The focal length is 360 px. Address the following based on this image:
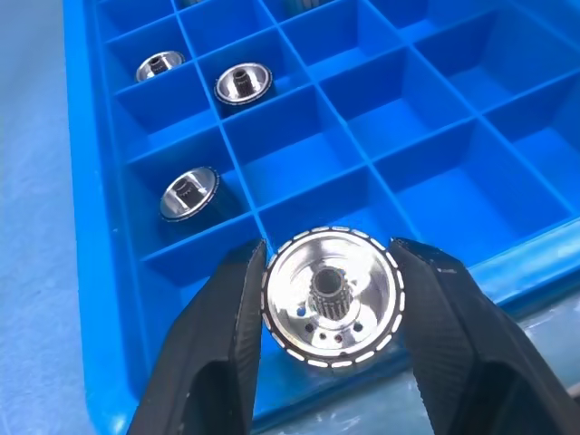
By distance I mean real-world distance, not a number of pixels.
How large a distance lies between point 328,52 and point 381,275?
18.2 cm

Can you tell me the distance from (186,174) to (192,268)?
51 mm

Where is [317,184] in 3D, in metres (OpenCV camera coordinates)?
(0.012, -0.016, 0.150)

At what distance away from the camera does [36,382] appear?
6.87 inches

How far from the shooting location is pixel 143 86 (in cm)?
20.5

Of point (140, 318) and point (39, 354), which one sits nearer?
point (140, 318)

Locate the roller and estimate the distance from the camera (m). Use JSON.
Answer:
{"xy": [333, 300], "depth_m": 0.093}

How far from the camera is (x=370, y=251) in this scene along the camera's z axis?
0.10 metres

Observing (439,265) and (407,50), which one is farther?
(407,50)

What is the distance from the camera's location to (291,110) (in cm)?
18.6

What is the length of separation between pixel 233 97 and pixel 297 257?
0.433 feet

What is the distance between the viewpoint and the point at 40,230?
0.22 meters

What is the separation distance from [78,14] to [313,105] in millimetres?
167

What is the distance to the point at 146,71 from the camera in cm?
22.6

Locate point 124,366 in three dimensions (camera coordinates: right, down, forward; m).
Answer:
(-0.050, 0.044, 0.106)

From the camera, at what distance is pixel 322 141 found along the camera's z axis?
201 millimetres

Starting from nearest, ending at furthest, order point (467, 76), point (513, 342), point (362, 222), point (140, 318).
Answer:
point (513, 342)
point (140, 318)
point (362, 222)
point (467, 76)

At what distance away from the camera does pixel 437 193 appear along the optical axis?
16.6 centimetres
